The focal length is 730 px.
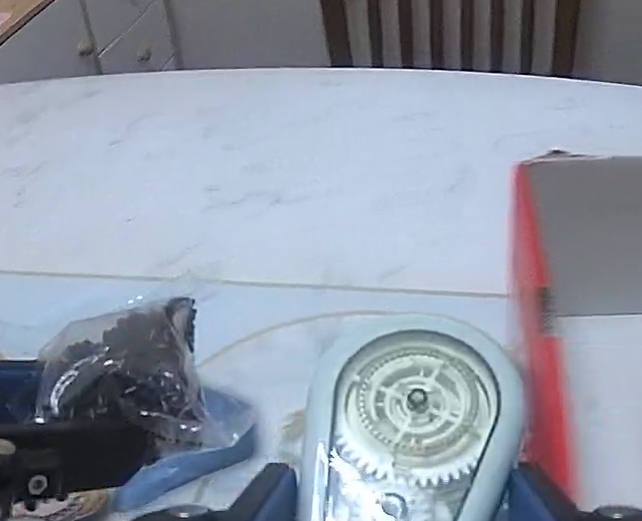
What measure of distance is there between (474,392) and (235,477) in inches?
9.89

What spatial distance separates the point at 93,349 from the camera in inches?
7.45

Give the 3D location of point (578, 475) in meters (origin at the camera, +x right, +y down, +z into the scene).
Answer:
(0.127, 0.106, 0.343)

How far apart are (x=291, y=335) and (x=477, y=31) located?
994 mm

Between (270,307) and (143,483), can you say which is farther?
(270,307)

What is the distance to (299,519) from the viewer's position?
0.444 feet

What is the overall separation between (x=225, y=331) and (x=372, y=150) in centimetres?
21.5

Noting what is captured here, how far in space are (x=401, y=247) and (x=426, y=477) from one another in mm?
364

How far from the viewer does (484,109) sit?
2.055 feet

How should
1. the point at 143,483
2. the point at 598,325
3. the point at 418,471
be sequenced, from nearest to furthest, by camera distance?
1. the point at 418,471
2. the point at 143,483
3. the point at 598,325

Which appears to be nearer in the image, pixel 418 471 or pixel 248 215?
pixel 418 471

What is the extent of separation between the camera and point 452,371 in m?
0.153

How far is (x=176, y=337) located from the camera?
0.197 meters

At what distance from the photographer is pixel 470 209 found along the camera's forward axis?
20.51 inches

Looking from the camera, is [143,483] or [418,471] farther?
[143,483]

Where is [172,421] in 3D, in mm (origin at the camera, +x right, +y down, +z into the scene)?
(-39, 41, 186)

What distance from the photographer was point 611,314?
1.372ft

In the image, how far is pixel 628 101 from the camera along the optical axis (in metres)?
0.615

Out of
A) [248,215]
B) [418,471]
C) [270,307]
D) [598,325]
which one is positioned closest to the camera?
[418,471]

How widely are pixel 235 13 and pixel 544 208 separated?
115.5cm

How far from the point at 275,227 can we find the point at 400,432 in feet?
1.286

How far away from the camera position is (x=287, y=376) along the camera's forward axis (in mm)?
422

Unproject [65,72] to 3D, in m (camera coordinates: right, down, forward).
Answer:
(-0.393, -0.287, 1.066)
